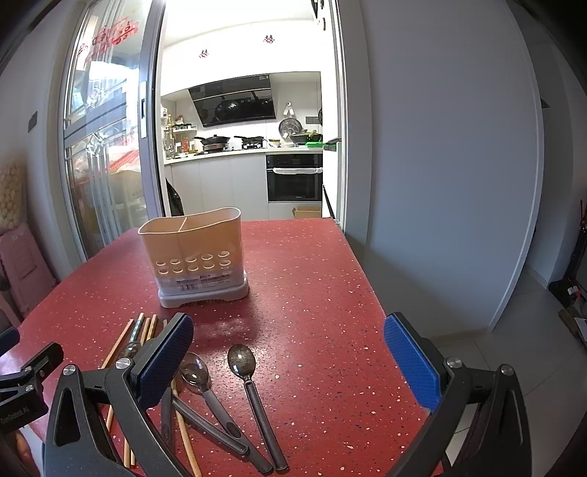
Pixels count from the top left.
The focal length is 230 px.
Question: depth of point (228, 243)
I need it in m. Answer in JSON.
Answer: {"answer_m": 0.304}

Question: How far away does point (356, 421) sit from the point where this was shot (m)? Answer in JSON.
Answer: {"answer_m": 0.160}

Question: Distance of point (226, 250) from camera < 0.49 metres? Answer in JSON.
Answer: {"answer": true}

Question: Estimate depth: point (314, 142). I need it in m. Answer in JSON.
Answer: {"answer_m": 1.857}

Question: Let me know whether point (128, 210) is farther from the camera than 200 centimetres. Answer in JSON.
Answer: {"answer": false}

